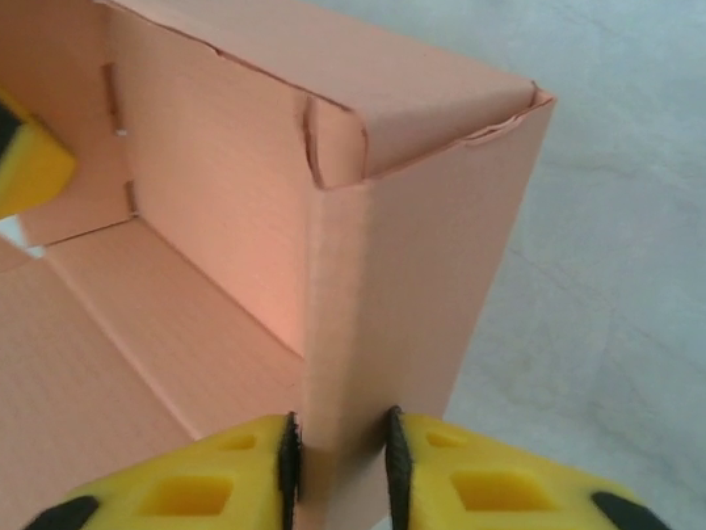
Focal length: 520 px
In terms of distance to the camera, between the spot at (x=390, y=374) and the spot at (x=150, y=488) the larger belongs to the spot at (x=390, y=374).
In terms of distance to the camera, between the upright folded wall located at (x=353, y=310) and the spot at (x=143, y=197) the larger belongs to the spot at (x=143, y=197).
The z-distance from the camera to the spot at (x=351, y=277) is 3 in.
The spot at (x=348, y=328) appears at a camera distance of 3 in.
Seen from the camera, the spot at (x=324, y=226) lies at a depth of 3 in.
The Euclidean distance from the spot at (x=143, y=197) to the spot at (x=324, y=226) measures 7 in.
